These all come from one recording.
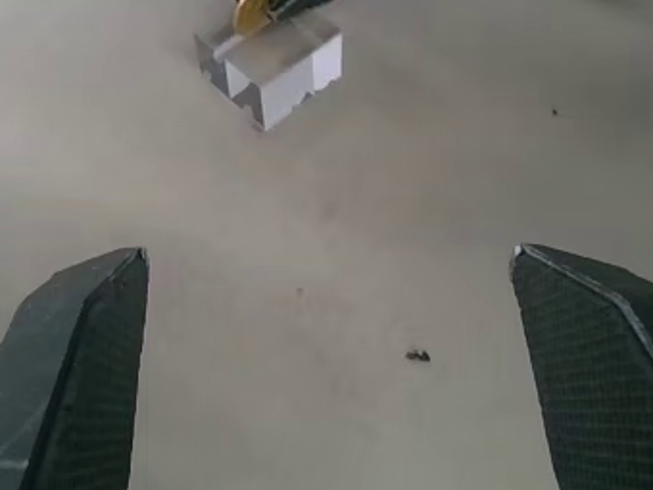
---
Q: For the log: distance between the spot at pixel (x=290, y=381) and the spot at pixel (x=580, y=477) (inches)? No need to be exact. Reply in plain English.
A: The distance separating the spot at pixel (x=290, y=381) and the spot at pixel (x=580, y=477) is roughly 4 in.
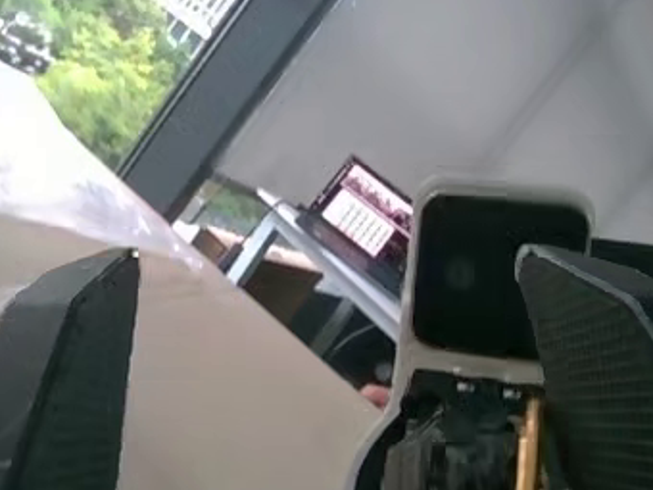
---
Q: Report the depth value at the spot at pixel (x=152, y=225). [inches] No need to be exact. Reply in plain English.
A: The spot at pixel (x=152, y=225) appears at a camera distance of 30 in.
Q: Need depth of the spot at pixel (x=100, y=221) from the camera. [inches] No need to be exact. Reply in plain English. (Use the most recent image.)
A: The range from the camera to the spot at pixel (x=100, y=221) is 26 in.
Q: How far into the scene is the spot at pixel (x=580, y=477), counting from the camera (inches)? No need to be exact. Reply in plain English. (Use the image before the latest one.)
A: The spot at pixel (x=580, y=477) lies at roughly 3 in from the camera.
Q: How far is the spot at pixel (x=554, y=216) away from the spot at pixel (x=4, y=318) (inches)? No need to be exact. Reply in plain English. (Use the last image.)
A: The vector from the spot at pixel (x=554, y=216) to the spot at pixel (x=4, y=318) has a length of 6 in.
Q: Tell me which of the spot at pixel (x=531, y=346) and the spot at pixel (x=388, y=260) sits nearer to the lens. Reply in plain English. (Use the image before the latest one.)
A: Comparing the spot at pixel (x=531, y=346) with the spot at pixel (x=388, y=260), the nearer to the camera is the spot at pixel (x=531, y=346).
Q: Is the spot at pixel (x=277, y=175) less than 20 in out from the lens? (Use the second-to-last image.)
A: Yes
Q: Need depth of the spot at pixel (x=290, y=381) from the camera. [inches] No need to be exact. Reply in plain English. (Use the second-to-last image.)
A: Seen from the camera, the spot at pixel (x=290, y=381) lies at a depth of 7 in.
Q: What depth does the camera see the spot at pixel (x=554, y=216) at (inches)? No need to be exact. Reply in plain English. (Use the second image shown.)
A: Relative to the camera, the spot at pixel (x=554, y=216) sits at a depth of 8 in.
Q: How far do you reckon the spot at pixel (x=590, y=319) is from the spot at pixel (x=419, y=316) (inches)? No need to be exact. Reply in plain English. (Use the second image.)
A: A straight line from the spot at pixel (x=590, y=319) to the spot at pixel (x=419, y=316) would be 4 in long.
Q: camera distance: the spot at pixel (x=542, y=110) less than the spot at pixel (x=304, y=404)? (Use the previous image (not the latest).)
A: No
